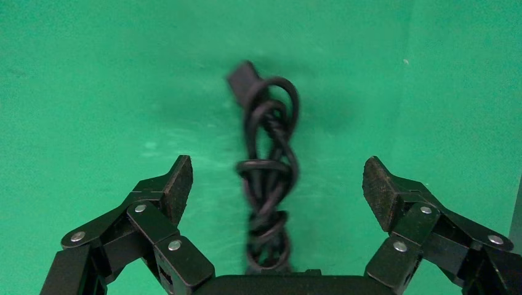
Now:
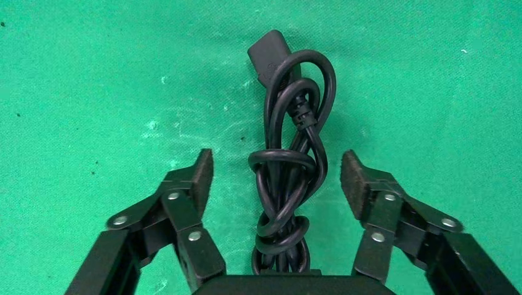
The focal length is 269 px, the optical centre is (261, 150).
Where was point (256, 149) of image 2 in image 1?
[240, 159]
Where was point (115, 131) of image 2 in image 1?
[118, 154]
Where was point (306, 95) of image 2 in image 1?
[275, 112]
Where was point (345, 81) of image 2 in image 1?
[309, 94]
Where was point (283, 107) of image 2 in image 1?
[256, 124]
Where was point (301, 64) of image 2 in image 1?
[269, 87]
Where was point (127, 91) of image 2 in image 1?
[125, 119]
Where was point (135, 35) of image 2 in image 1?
[128, 71]
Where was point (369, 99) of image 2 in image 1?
[331, 107]
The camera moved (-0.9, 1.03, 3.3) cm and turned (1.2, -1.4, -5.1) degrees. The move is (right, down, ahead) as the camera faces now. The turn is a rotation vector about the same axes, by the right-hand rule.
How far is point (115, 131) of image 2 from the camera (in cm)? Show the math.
In image 1: (118, 154)
Lens distortion: small
With the camera's turn undone = (118, 154) rotated by (-1.2, 1.4, 5.1) degrees = (126, 147)
Parallax in y = 147 - 131 = 16 px
Pixels from centre = 147 - 150 = -3 px
Depth = (focal length · move down - pixels from centre · move ahead) / parallax = (269 · 1.03 - (-3) · 3.3) / 16 = (277.07 - (-9.9)) / 16 = 286.97 / 16 = 17.9 cm
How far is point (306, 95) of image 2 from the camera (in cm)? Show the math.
In image 1: (275, 112)
Lens distortion: small
With the camera's turn undone = (275, 112) rotated by (-1.2, 1.4, 5.1) degrees = (285, 119)
Parallax in y = 119 - 95 = 24 px
Pixels from centre = 119 - 150 = -31 px
Depth = (focal length · move down - pixels from centre · move ahead) / parallax = (269 · 1.03 - (-31) · 3.3) / 24 = (277.07 - (-102.3)) / 24 = 379.37 / 24 = 15.8 cm
